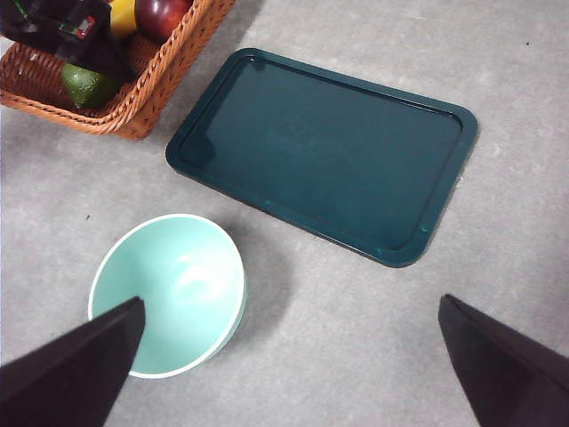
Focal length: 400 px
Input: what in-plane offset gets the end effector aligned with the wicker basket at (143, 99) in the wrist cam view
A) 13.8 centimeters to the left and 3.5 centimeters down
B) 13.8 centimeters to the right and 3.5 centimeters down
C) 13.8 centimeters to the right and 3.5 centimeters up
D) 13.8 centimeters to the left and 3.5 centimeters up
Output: D
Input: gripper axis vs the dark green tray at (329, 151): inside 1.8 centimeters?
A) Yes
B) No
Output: B
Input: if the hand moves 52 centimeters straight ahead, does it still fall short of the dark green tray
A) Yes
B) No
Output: B
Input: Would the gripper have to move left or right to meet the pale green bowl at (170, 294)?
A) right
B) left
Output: B
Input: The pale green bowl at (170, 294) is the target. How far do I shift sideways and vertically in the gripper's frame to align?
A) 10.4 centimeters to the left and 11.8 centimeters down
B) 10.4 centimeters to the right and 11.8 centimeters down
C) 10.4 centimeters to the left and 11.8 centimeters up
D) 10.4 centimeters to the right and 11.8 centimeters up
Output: A
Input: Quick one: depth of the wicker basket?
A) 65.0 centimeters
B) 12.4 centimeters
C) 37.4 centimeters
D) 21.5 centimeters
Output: C
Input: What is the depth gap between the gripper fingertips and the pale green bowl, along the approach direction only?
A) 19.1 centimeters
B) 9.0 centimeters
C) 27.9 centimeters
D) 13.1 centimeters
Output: A
